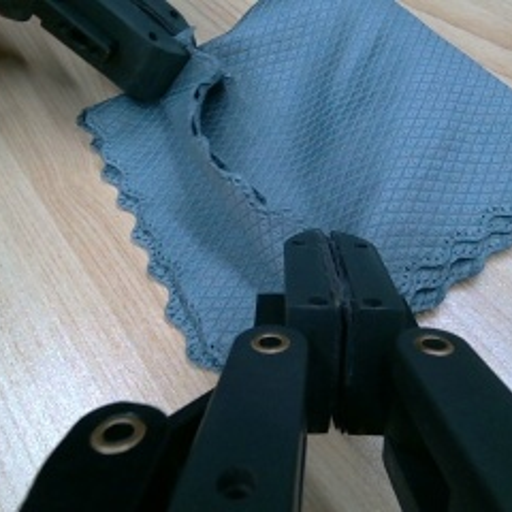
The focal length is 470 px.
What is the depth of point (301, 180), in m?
0.13
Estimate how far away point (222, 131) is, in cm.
14.2
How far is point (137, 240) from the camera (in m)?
0.13
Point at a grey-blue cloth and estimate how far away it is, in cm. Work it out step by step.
Location: (329, 124)
Endpoints: (144, 246), (500, 82)
Size in the image = √((500 - 144)² + (246 - 82)²) = 392 px
Physical size ≈ 11.5 cm
Distance from the camera = focal length · physical size / size in the image = 470 · 11.5 / 392 = 13.8 cm
